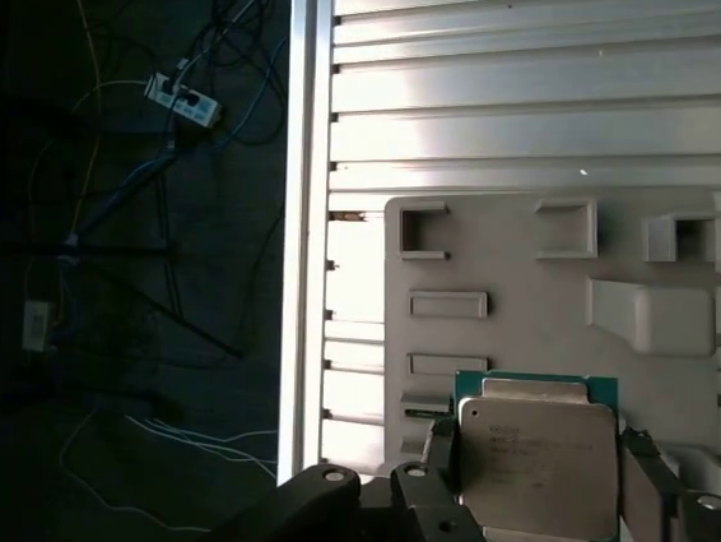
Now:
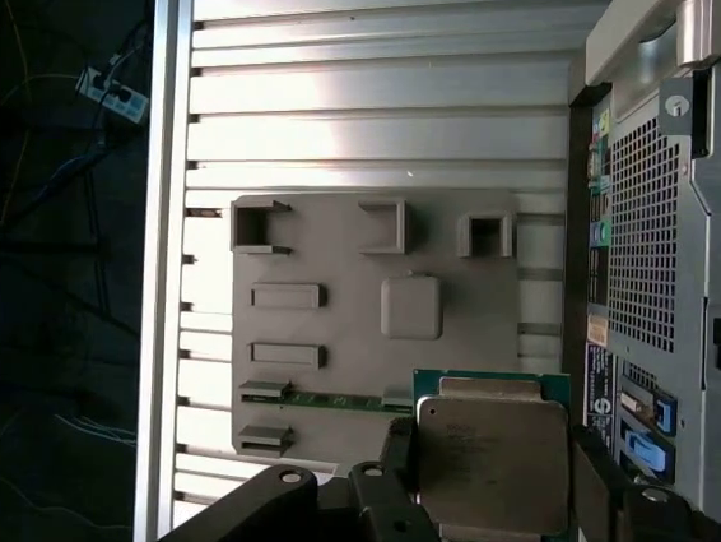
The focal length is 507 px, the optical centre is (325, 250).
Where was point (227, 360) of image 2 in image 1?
[376, 371]
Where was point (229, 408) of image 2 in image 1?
[382, 423]
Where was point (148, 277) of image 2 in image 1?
[289, 284]
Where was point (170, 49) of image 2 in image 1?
[308, 46]
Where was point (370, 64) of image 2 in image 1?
[532, 55]
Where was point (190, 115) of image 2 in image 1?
[331, 114]
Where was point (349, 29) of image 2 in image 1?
[507, 19]
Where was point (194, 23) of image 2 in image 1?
[333, 18]
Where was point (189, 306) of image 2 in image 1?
[330, 314]
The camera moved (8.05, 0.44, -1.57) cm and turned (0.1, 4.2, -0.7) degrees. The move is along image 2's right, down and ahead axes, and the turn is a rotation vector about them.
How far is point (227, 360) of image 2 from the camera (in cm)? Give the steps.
Same point in image 1: (376, 371)
Lens distortion: small
Corrected for the turn = (376, 371) rotated by (-0.1, -4.2, 0.7) degrees = (337, 372)
Disparity in x = 337 - 227 = 110 px
Pixels from centre = 337 - 325 = 12 px
Depth = (focal length * move right - pixels from centre * move ahead) / disparity = (507 * 8.05 - 12 * (-1.57)) / 110 = (4081.35 - (-18.84)) / 110 = 4100.19 / 110 = 37.3 cm
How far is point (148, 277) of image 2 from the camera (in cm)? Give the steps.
Same point in image 1: (289, 284)
Lens distortion: small
Corrected for the turn = (289, 284) rotated by (-0.1, -4.2, 0.7) degrees = (251, 284)
Disparity in x = 251 - 148 = 103 px
Pixels from centre = 251 - 325 = -74 px
Depth = (focal length * move right - pixels from centre * move ahead) / disparity = (507 * 8.05 - (-74) * (-1.57)) / 103 = (4081.35 - 116.18) / 103 = 3965.17 / 103 = 38.5 cm
